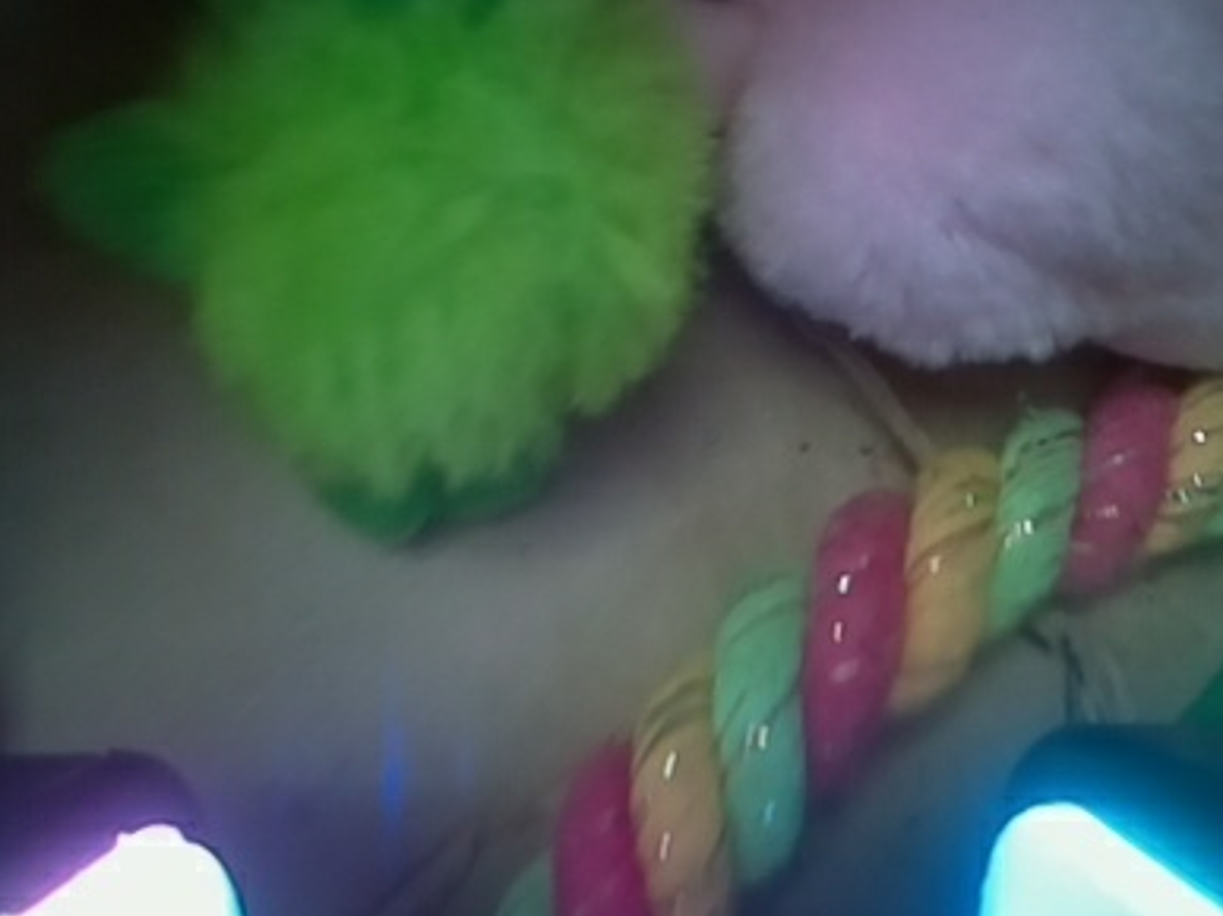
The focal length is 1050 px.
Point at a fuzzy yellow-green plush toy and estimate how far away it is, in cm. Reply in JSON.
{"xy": [421, 203], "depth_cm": 6.7}
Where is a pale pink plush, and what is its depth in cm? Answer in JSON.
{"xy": [1053, 112], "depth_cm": 7.0}
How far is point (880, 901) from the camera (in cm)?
10.5
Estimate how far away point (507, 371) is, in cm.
7.4
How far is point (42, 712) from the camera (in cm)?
9.9
